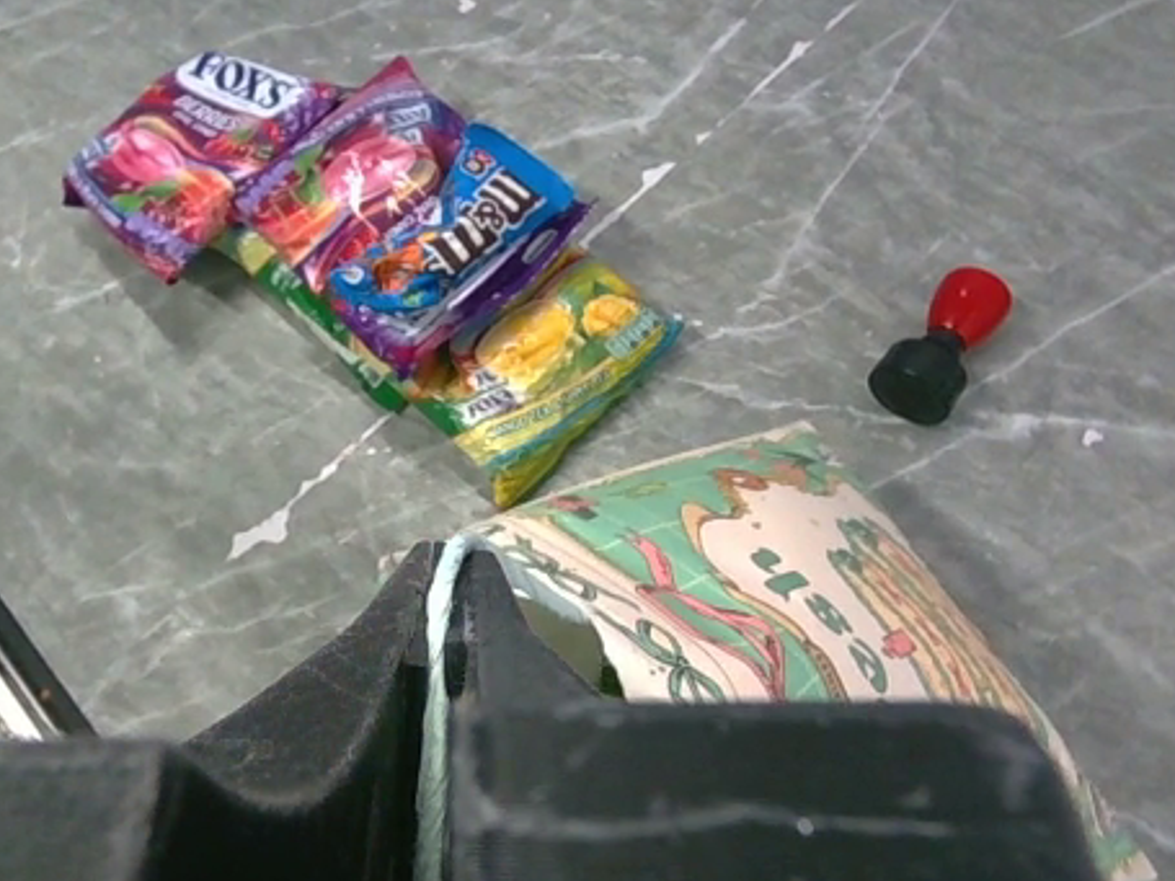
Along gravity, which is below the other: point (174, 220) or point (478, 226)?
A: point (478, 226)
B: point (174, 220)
B
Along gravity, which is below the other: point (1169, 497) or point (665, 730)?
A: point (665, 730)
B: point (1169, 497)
B
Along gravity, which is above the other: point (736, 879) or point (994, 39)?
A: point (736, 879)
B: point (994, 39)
A
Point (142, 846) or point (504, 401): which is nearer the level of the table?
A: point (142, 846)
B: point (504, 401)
B
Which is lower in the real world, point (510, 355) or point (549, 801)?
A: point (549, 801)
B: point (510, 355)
B
